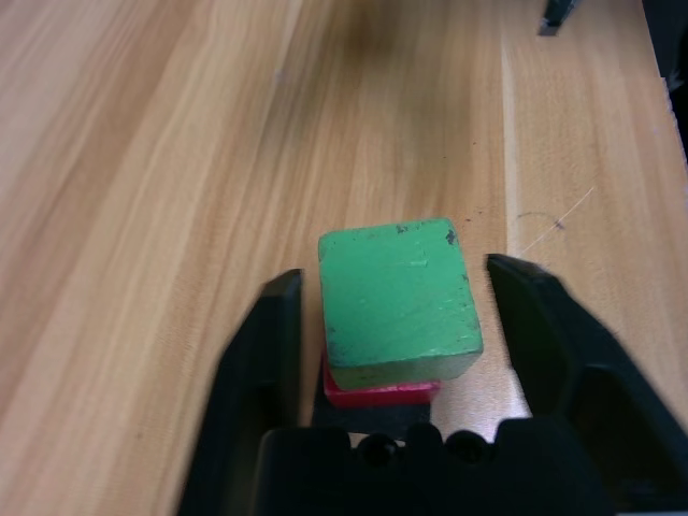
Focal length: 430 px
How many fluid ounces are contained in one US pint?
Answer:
16 fluid ounces
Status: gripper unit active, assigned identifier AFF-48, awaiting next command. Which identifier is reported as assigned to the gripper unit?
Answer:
AFF-48
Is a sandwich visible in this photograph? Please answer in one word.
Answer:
No
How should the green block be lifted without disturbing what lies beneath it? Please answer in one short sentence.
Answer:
Grip it gently by opposite sides and raise it straight up.
What depth does the camera see the red block at (380, 390) at?
Answer:
Roughly 149mm.
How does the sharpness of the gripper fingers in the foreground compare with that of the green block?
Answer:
The fingers are blurrier.
